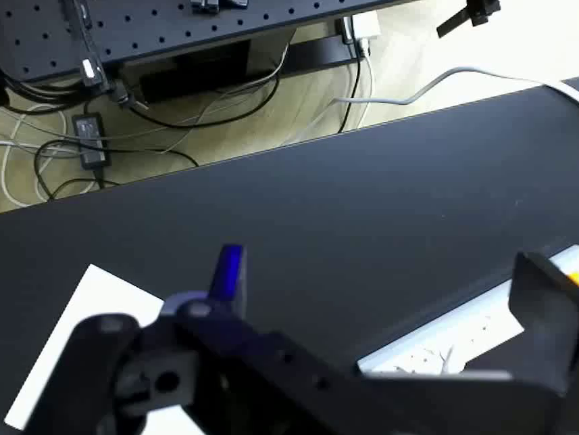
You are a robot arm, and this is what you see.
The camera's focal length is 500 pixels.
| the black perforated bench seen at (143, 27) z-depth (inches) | 22.1 |
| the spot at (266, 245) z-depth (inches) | 23.7 |
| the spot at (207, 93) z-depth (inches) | 54.3 |
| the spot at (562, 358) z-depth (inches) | 5.2 |
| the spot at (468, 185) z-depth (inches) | 24.4 |
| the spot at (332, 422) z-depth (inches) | 2.9 |
